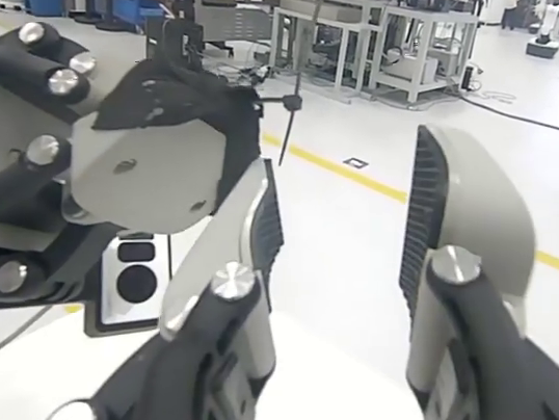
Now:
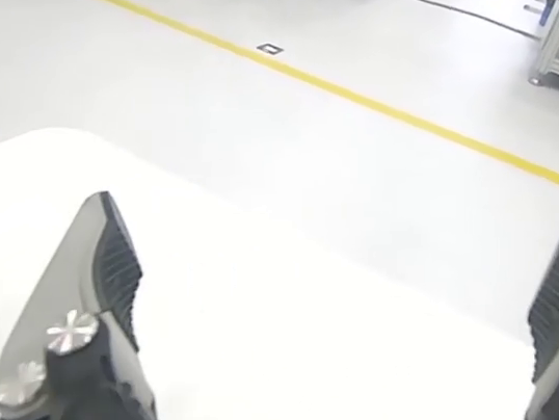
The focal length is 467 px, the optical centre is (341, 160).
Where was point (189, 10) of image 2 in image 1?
[282, 126]
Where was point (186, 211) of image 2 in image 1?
[304, 365]
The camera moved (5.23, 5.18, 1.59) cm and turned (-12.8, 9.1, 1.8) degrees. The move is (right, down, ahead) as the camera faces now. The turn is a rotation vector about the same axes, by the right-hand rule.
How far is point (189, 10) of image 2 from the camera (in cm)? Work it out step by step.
Same point in image 1: (282, 126)
Lens distortion: small
With the camera's turn undone = (282, 126) rotated by (12.8, -9.1, -1.8) degrees = (197, 17)
Disparity in x = 197 - 189 = 8 px, too small to triangulate
Depth by eye ≈ 287.9 cm
